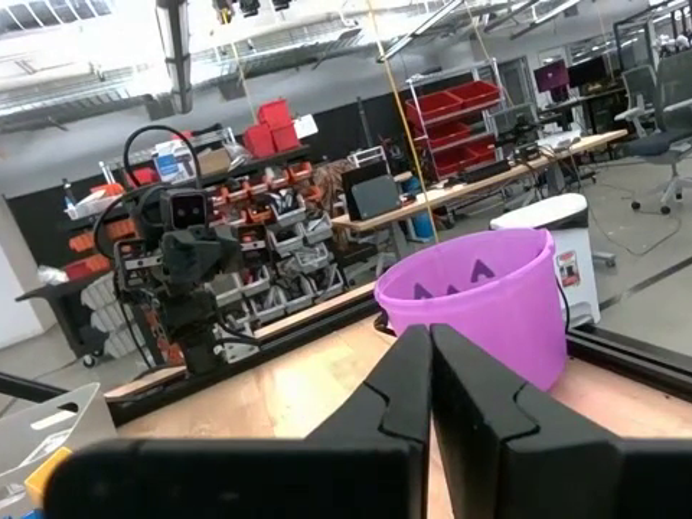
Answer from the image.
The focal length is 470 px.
How long would a straight line from the spot at (165, 426) to the spot at (201, 280) be in cm? Round it. Say it as you would aloud.
twenty-four centimetres
300 centimetres: is the spot at (149, 110) farther than that from the camera?
yes
Who is nearer to the camera, the spot at (42, 397) or the spot at (54, 157)?
the spot at (42, 397)
Tell me how far into the scene the spot at (278, 170) sits, measured from the camera. Answer in cm. Round it. Say it as you would aloud.
two hundred thirty-seven centimetres
